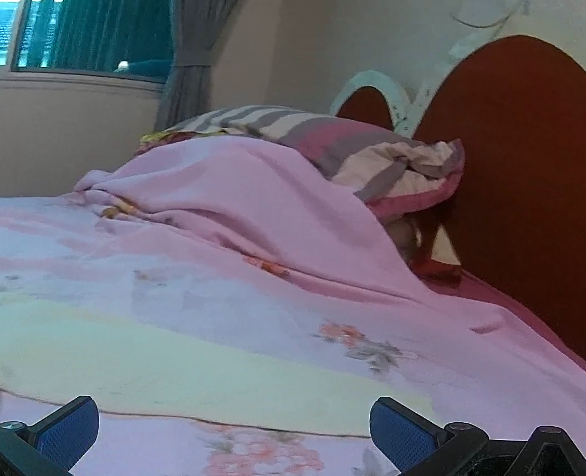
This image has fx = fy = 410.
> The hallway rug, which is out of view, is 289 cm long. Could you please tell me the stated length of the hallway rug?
289 cm
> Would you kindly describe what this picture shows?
The picture shows a bed with a floral sheet, rumpled bedding and a pale piece of fabric laid flat, with gripper fingers at the bottom edge.
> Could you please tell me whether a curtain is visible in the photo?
Yes, a curtain hangs beside the window.
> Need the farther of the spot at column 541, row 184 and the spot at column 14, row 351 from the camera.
The spot at column 541, row 184
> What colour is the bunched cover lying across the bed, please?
The bunched cover is pink.
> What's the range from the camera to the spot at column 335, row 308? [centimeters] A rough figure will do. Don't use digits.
Fifty-five centimetres
